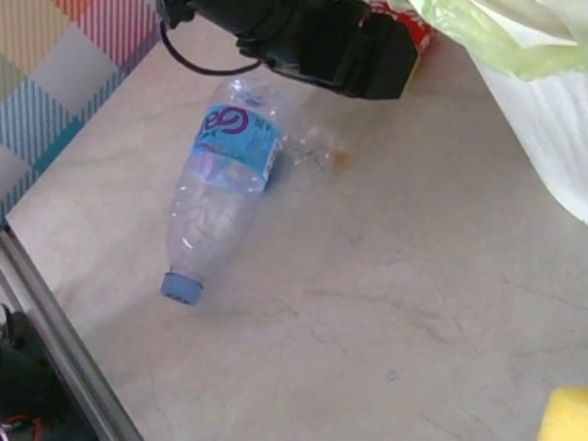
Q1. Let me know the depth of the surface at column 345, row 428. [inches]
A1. Depth: 16.7 inches.

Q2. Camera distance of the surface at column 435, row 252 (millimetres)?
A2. Its depth is about 455 millimetres.

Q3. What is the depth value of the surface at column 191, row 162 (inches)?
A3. 20.8 inches from the camera.

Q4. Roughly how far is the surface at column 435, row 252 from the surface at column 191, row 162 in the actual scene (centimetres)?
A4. ~20.6 centimetres

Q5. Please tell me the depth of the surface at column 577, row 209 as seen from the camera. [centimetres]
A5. Close to 40.8 centimetres.

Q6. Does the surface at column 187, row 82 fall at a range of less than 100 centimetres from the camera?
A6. Yes.

